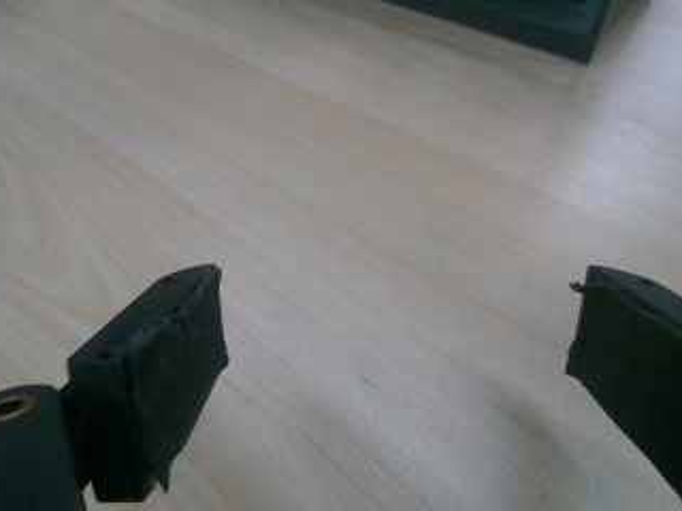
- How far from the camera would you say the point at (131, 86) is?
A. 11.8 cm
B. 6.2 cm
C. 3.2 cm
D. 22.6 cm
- D.
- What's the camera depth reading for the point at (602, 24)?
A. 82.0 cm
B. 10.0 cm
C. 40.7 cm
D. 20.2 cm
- D.
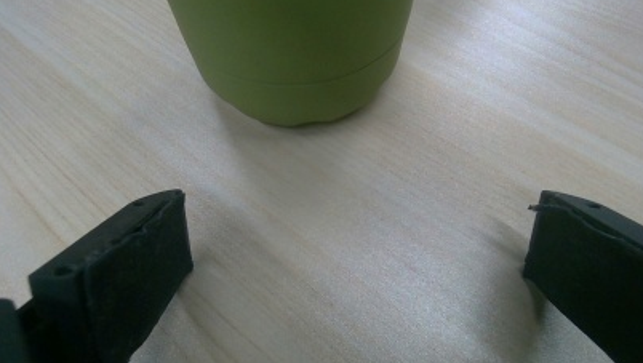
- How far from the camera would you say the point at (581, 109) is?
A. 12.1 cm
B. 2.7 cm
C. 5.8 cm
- A.
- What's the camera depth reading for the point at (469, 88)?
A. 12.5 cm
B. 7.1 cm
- A.
